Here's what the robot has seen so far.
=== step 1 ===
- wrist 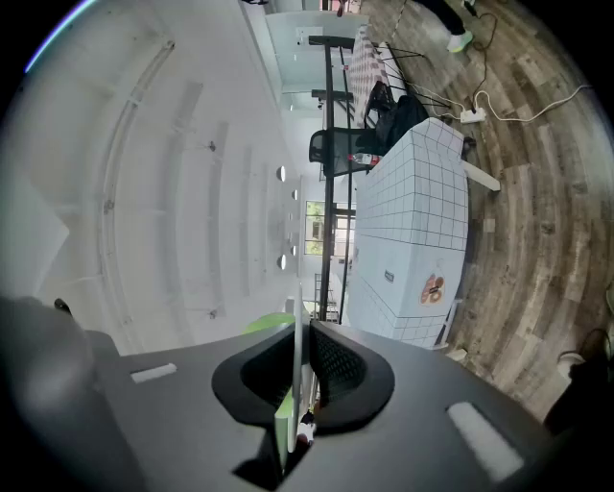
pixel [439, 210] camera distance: 0.432 m
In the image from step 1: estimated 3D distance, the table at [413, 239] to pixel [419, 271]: 0.130 m
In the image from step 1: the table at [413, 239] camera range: 0.464 m
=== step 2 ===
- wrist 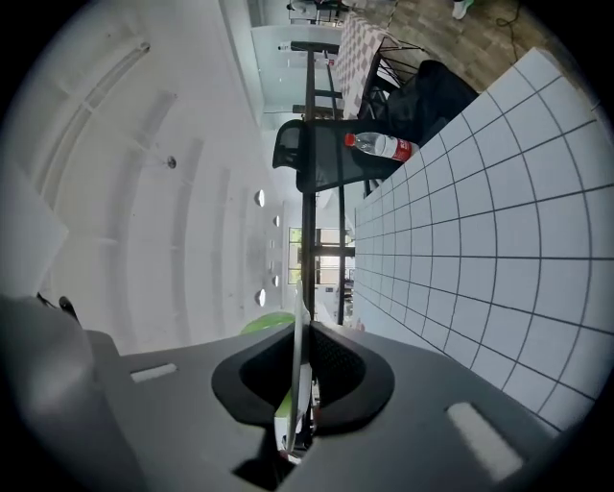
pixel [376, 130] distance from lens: 0.557 m
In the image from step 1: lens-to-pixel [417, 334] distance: 0.521 m
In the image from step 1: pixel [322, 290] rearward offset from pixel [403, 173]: 0.985 m
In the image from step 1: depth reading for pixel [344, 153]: 1.087 m
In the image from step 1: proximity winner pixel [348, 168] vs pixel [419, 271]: pixel [419, 271]
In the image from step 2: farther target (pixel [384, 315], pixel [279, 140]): pixel [279, 140]
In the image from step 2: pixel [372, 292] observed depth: 0.515 m
